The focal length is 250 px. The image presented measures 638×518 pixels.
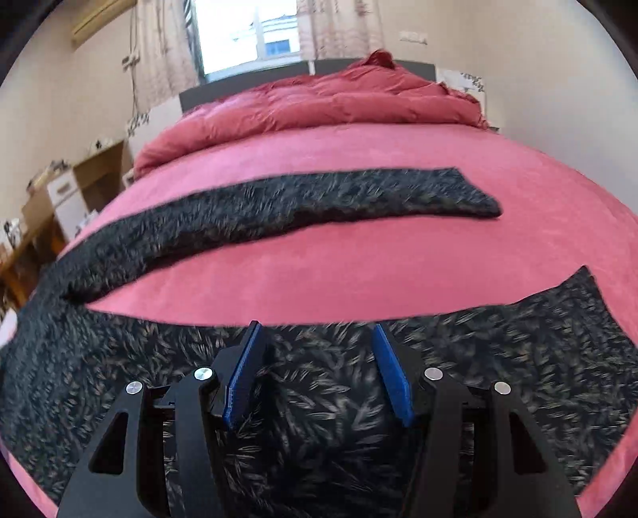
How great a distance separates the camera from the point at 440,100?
0.849 meters

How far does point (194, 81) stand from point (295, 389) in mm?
1938

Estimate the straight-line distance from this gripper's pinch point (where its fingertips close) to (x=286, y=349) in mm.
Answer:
30

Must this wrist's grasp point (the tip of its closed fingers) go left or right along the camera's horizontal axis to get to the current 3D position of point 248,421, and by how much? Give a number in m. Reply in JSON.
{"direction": "left", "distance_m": 0.039}

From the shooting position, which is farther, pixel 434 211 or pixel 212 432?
pixel 434 211

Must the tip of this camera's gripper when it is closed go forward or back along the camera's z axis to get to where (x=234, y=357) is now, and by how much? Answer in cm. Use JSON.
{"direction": "back", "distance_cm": 4.1}

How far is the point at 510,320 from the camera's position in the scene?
13.6 cm

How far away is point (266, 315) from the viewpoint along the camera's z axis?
188 millimetres

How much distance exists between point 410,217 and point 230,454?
28.4 centimetres

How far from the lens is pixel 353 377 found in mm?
128

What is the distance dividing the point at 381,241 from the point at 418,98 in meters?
1.044

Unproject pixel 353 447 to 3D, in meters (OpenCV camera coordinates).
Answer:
(0.018, 0.090, 0.099)

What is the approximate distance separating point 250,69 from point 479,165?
172.2 centimetres

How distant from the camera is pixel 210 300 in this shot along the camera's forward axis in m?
0.206

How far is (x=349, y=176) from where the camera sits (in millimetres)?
327

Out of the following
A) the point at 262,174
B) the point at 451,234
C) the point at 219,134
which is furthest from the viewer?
the point at 219,134

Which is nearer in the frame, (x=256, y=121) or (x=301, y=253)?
(x=301, y=253)

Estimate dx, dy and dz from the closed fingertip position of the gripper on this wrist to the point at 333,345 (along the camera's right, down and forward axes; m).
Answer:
(0.009, 0.011, 0.015)

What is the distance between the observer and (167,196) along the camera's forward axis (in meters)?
0.464

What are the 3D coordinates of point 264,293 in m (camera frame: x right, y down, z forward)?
(-0.046, 0.022, 0.208)

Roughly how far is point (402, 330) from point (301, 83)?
62.12 inches

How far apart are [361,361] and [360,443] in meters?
0.049

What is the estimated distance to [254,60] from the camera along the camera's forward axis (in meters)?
1.280

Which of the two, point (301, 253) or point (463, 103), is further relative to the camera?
point (463, 103)

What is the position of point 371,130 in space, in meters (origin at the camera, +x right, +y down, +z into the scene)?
(0.178, -0.461, 0.720)

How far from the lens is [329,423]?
0.111 m

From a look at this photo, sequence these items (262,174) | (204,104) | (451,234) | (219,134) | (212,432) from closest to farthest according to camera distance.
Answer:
(212,432), (451,234), (262,174), (219,134), (204,104)
